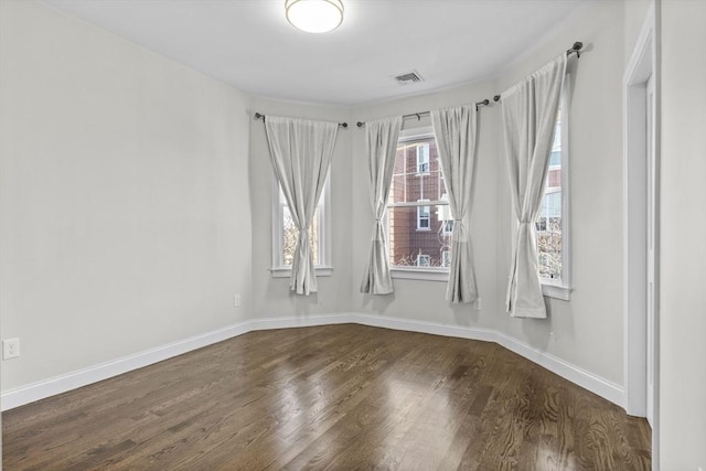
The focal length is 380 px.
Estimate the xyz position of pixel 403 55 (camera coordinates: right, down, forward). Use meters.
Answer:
(0.45, -1.60, 3.33)

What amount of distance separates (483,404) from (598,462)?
700 millimetres

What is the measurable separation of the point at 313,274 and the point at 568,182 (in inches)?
109

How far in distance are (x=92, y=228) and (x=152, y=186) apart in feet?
2.03

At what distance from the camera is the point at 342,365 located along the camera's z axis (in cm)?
319

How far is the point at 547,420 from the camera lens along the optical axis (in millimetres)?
2227

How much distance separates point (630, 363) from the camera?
2258mm

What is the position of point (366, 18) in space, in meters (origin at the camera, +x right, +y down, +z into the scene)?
(0.10, -1.59, 2.74)

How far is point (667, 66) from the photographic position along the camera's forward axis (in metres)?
1.40

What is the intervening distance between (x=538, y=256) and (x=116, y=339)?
3.56 m

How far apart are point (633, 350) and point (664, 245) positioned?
3.62 feet

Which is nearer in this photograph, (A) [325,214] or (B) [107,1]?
(B) [107,1]

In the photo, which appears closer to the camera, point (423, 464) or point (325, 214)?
point (423, 464)

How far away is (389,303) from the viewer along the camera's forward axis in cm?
446

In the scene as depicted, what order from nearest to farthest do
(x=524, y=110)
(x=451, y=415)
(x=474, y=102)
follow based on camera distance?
(x=451, y=415) → (x=524, y=110) → (x=474, y=102)

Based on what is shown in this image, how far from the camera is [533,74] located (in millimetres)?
3113

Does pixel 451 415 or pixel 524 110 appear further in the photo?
pixel 524 110

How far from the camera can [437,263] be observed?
13.9ft

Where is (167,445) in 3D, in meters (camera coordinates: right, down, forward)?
(-1.00, 1.12, 2.01)

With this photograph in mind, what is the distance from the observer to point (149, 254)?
326 cm

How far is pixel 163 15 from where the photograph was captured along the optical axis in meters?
2.72

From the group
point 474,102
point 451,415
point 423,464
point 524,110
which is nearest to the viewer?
point 423,464

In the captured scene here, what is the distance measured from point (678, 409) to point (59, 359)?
349cm
